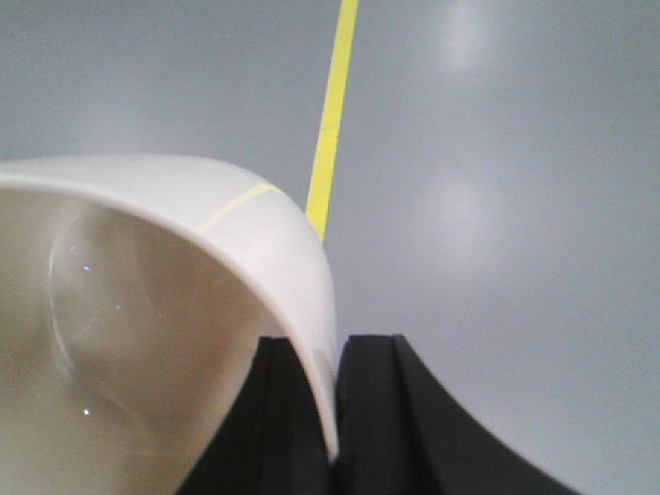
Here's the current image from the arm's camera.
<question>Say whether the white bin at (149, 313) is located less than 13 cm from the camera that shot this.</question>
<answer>no</answer>
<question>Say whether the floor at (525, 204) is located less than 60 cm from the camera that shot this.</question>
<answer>no</answer>
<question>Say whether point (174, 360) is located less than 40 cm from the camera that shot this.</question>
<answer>yes</answer>
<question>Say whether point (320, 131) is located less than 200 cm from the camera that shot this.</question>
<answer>yes</answer>
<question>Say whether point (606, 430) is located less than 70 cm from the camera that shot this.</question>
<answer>no</answer>
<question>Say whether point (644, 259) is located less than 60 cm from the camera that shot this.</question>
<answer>no</answer>
